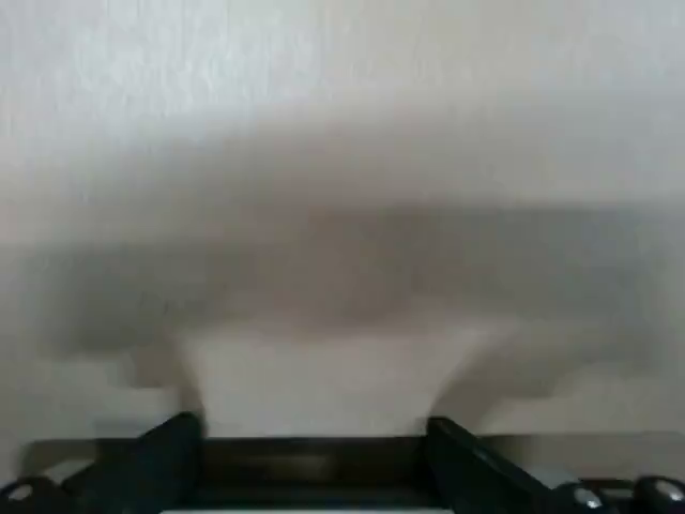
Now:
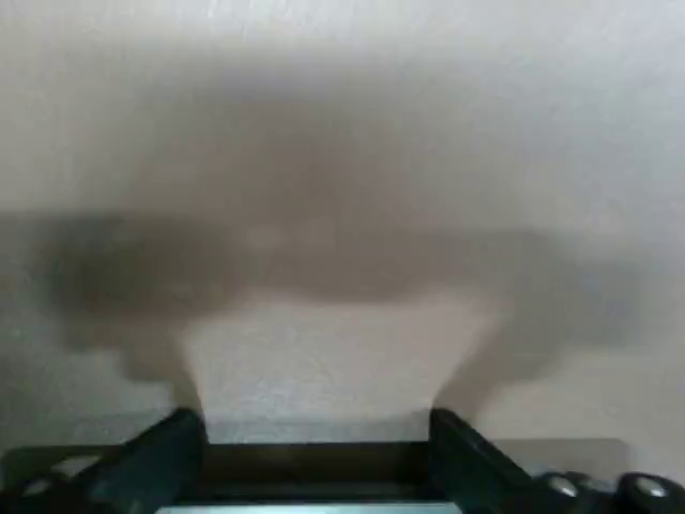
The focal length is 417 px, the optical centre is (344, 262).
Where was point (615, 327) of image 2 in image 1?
out of view
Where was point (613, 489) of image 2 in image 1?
on the gripper
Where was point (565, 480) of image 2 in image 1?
on the gripper
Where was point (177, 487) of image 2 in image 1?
on the gripper
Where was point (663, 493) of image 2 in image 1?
on the gripper
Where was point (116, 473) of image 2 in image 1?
on the gripper
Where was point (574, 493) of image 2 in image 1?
on the gripper
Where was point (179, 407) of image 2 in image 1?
on the gripper
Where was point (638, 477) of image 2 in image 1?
on the gripper
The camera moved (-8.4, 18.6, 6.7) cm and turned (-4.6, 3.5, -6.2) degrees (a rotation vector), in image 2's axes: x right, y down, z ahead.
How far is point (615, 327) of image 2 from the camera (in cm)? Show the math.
Match in image 1: out of view, so can't triangulate
Estimated depth ≈ 11.7 cm
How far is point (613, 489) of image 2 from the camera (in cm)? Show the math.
Match in image 1: it moves with the camera, so can't triangulate
Estimated depth ≈ 8.8 cm
